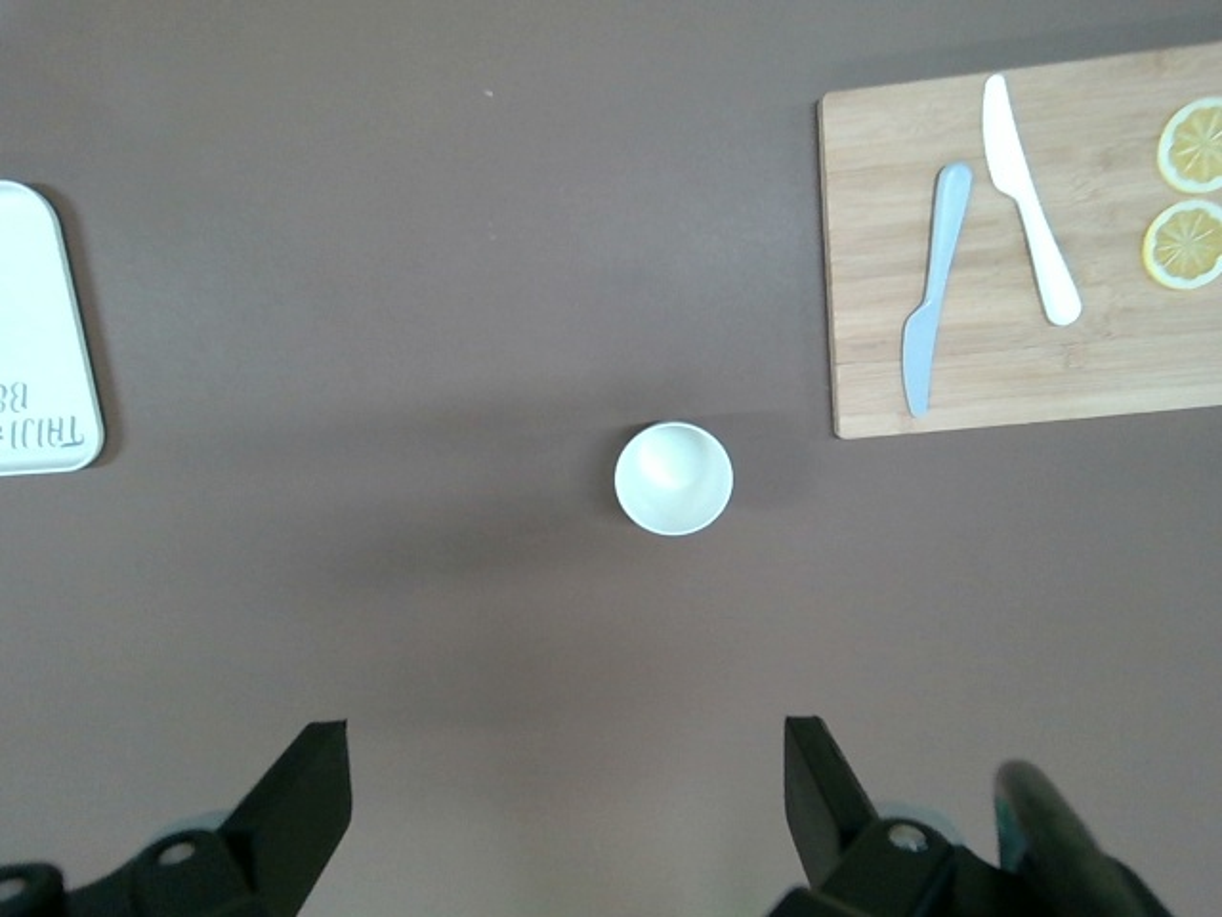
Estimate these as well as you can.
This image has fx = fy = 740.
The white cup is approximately 7.8 centimeters in width.
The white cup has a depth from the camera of 52.8 centimeters.
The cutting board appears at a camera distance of 52.0 centimeters.
